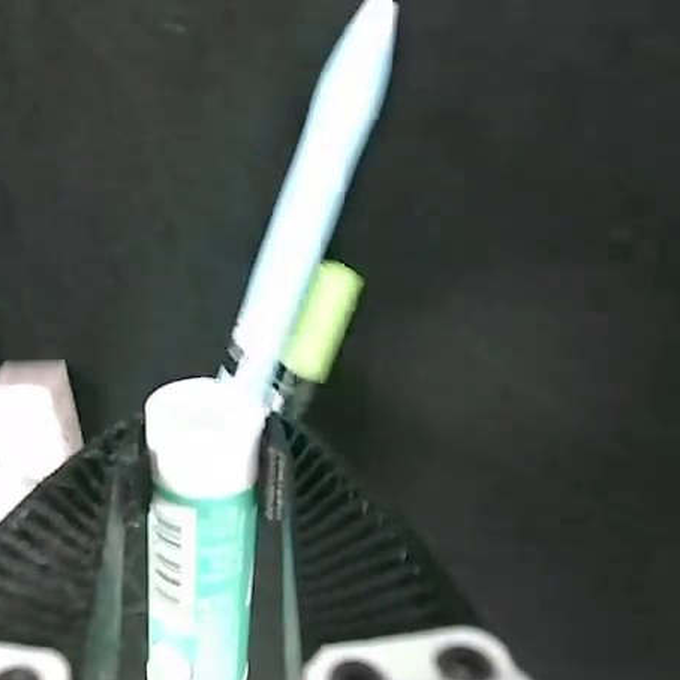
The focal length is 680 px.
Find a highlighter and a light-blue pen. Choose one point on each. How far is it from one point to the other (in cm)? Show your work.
Highlighter: at (318, 318), depth: about 15.1 cm
Light-blue pen: at (318, 180), depth: about 13.5 cm
Gap in the image plane: about 2.7 cm
Depth gap = 15.1 - 13.5 = 1.6 cm
Straight-line distance = sqrt(gap in the image plane^2 + depth gap^2) = sqrt(2.7^2 + 1.6^2) = 3.1 cm
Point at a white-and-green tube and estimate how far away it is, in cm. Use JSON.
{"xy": [202, 554], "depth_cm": 13.0}
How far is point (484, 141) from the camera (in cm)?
13.8
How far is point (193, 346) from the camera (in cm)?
16.4
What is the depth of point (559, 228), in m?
0.145
